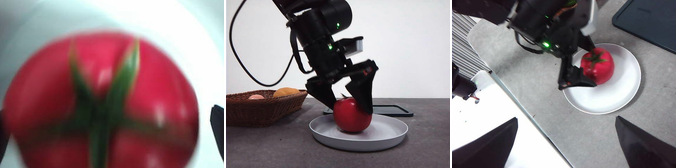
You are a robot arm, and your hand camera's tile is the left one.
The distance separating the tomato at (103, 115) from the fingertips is 3 cm.
